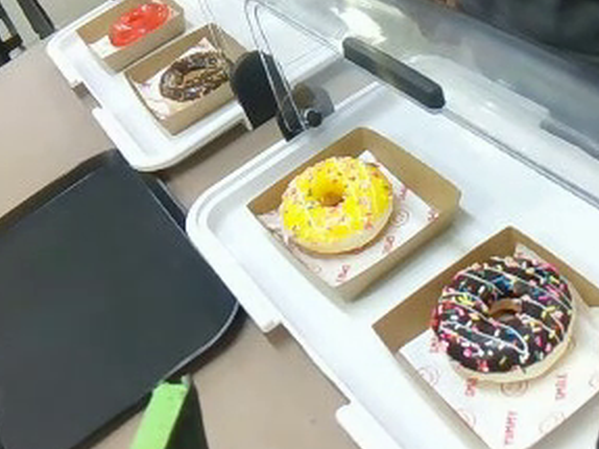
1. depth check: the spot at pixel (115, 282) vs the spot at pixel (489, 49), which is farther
spot at pixel (115, 282)
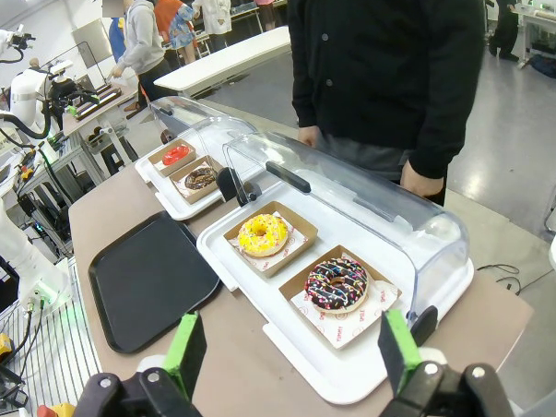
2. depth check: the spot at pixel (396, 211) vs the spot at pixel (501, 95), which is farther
spot at pixel (501, 95)
